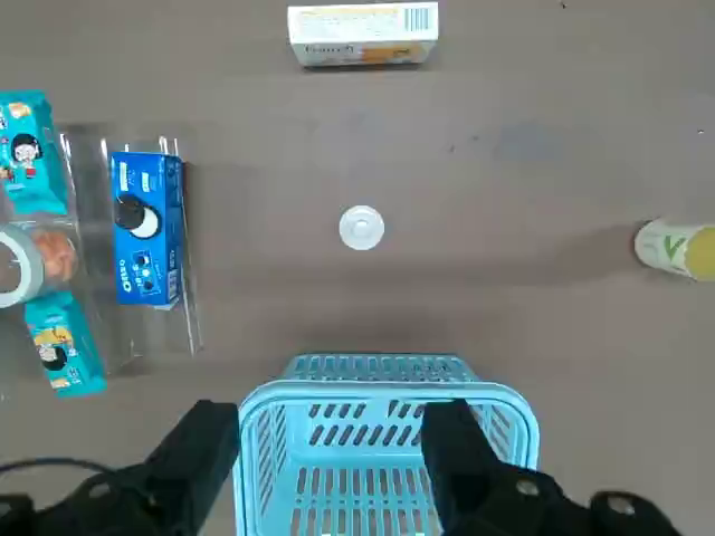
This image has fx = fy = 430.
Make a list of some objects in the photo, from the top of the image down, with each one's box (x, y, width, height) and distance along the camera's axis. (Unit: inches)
- white and orange box: [287, 2, 152, 65], 17.9 in
- clear plastic tray: [0, 124, 202, 274], 23.5 in
- blue Oreo box: [111, 152, 73, 156], 18.9 in
- white round disc: [340, 205, 44, 45], 22.7 in
- white paper cup: [635, 219, 76, 60], 21.0 in
- clear jar with white lid: [0, 223, 78, 85], 16.3 in
- light blue plastic basket: [233, 354, 307, 182], 25.2 in

